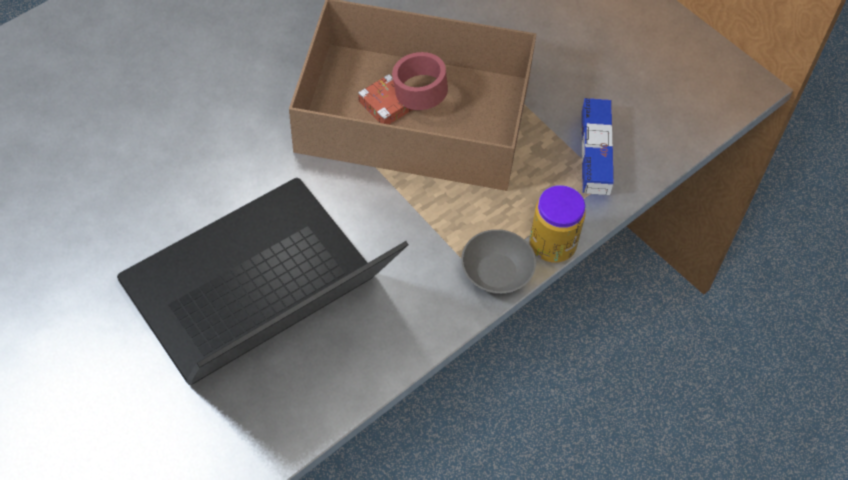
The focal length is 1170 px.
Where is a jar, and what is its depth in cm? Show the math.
Pixel: (557, 224)
Edge pixels: (550, 261), (565, 186)
Apparent size = √((565 − 550)² + (261 − 186)²) = 76 px
Actual size ≈ 12.9 cm
Depth = focal length × actual size / apparent size = 1170 × 12.9 / 76 = 198.6 cm
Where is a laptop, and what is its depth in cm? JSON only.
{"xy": [246, 278], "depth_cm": 189.6}
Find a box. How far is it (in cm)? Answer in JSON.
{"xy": [382, 101], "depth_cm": 208.0}
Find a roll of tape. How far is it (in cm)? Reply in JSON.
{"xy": [418, 68], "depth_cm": 209.6}
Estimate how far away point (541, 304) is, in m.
2.760
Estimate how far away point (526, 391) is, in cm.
263.7
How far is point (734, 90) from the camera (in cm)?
216.2
